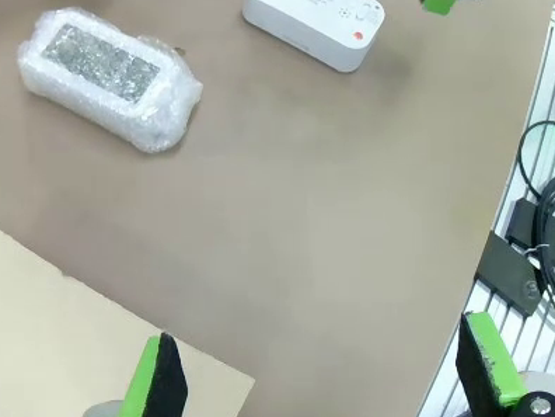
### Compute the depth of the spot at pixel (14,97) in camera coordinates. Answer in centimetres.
around 45.0 centimetres

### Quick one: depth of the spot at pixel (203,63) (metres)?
around 0.483 metres

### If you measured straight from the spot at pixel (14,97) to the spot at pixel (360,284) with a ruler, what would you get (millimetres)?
around 379 millimetres

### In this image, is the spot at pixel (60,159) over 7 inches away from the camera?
yes

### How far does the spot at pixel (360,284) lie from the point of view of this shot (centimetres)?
around 44.4 centimetres

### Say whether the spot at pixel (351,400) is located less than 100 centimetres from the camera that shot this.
yes

